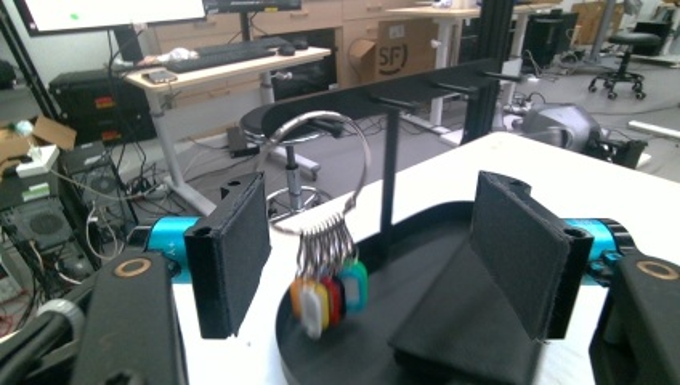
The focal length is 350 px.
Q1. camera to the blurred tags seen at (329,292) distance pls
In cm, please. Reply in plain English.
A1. Somewhere near 27 cm.

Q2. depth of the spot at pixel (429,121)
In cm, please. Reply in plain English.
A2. Depth: 244 cm.

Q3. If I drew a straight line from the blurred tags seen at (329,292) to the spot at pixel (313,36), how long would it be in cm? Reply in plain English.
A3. It's about 252 cm.

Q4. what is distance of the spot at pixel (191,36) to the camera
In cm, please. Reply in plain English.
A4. Estimated at 203 cm.

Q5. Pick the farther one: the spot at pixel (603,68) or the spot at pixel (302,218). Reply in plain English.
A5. That would be the spot at pixel (603,68).

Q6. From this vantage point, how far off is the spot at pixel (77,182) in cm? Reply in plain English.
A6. About 129 cm from the camera.

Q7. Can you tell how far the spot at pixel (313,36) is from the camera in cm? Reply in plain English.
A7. Estimated at 248 cm.

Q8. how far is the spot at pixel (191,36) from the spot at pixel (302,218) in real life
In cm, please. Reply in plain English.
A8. Close to 200 cm.

